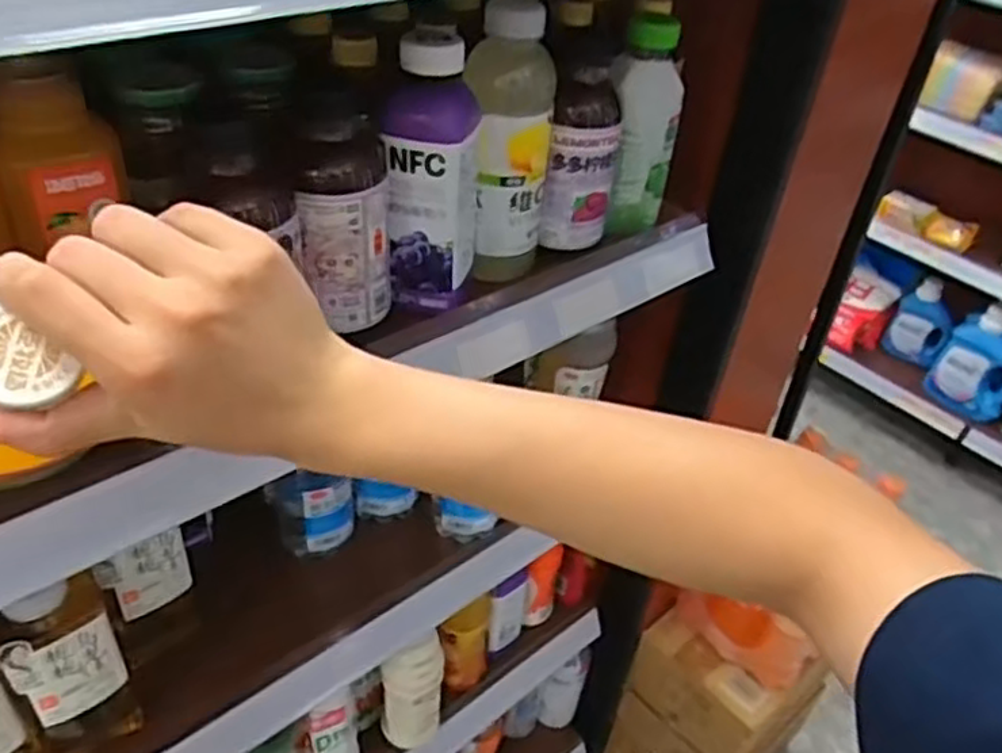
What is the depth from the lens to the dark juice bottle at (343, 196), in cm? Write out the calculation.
Edge pixels: (338, 87), (348, 333)
True size parallel to the image plane: about 15.9 cm
Size in the image = sqrt((348 - 338)^2 + (333 - 87)^2) = 246 px
Focal length: about 830 px
Distance = focal length * true size / size in the image = 830 * 15.9 / 246 = 53.6 cm
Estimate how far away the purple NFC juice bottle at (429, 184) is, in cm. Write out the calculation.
Edge pixels: (429, 27), (429, 308)
True size parallel to the image plane: about 19.0 cm
Size in the image = 308 - 27 = 281 px
Distance = focal length * true size / size in the image = 830 * 19.0 / 281 = 56.1 cm
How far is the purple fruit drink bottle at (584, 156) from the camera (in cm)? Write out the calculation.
Edge pixels: (595, 36), (569, 251)
True size parallel to the image plane: about 16.6 cm
Size in the image = sqrt((595 - 569)^2 + (251 - 36)^2) = 217 px
Distance = focal length * true size / size in the image = 830 * 16.6 / 217 = 63.5 cm
